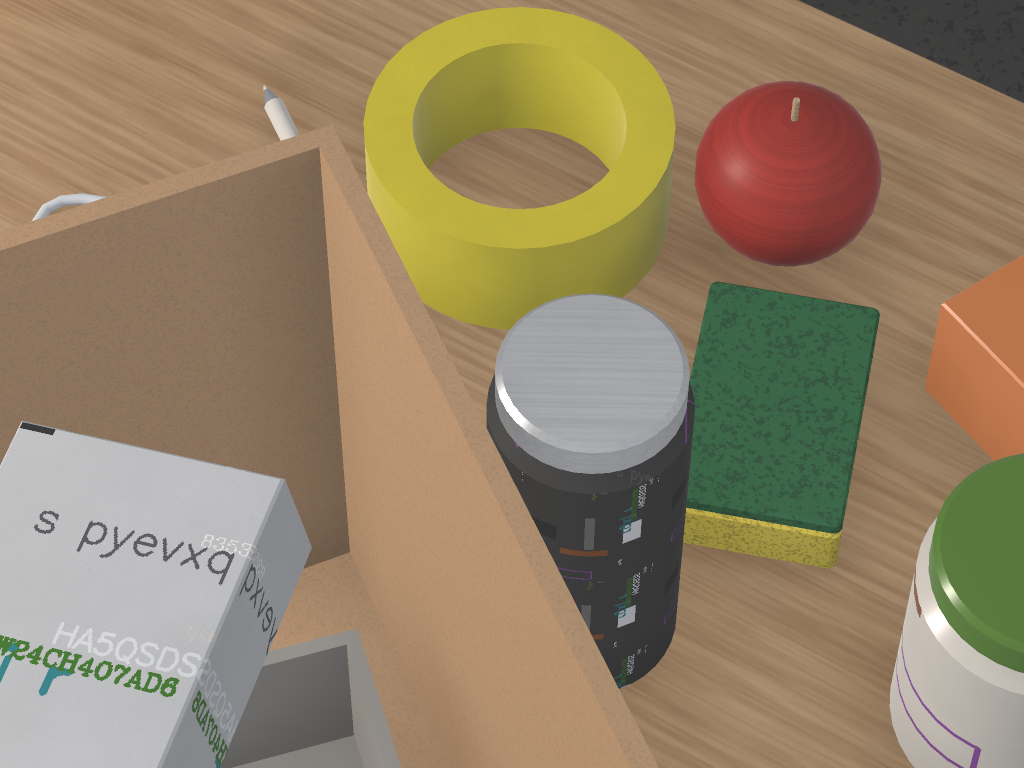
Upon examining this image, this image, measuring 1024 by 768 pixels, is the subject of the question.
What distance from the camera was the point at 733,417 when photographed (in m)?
1.064

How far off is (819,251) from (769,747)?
18.7 cm

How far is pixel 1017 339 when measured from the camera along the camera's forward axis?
1054 mm

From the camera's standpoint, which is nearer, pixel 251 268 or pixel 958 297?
pixel 251 268

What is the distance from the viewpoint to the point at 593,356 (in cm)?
93.2

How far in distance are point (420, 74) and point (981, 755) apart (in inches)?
12.77

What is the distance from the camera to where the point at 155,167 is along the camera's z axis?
3.812 feet

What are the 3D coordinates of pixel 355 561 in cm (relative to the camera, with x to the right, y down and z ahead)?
(-5.3, 6.0, 105.9)

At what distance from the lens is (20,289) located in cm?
88.1

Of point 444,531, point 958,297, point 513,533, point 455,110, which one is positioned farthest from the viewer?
point 455,110

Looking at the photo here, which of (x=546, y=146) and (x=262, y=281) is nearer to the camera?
(x=262, y=281)

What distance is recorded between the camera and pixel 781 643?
1047 mm

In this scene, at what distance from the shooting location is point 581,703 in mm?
802

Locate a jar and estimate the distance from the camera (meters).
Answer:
(602, 461), 0.919 meters

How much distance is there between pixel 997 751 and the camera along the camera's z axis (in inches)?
38.23

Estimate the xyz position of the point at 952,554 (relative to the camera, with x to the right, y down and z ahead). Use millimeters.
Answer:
(133, 51, 944)

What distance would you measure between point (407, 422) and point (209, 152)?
299mm

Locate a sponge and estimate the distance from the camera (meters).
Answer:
(776, 422), 1.062 meters

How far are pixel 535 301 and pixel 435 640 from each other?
0.179m
